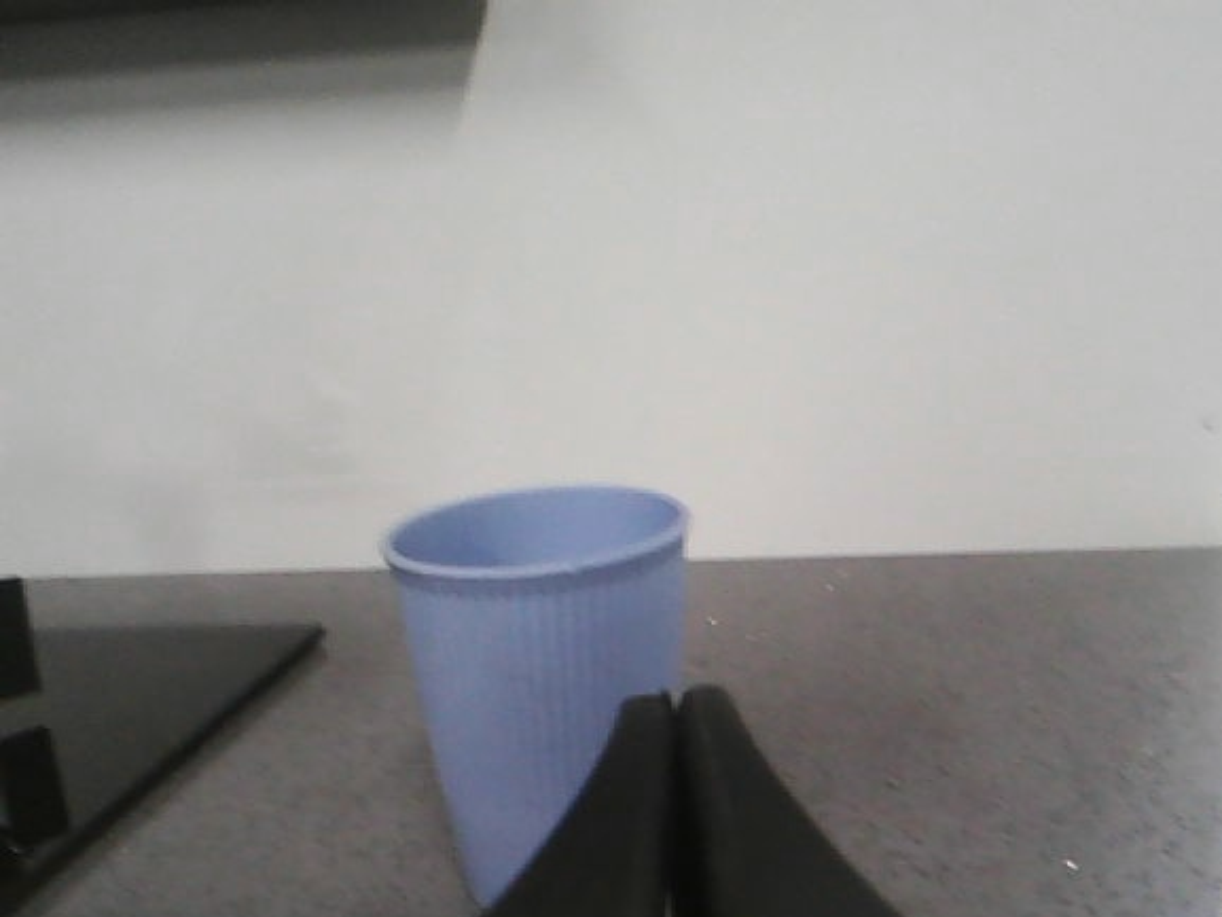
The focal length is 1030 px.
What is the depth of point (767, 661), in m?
0.452
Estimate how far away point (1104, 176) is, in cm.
52.8
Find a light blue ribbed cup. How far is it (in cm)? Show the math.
Position in the image: (543, 591)
Opposite edges: (426, 714), (681, 651)
Size in the image = sqrt((681 - 426)^2 + (714 - 651)^2) = 263 px
Physical size: about 6.9 cm
Distance = focal length * physical size / size in the image = 1030 * 6.9 / 263 = 27.0 cm
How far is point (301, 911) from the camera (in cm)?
30.0
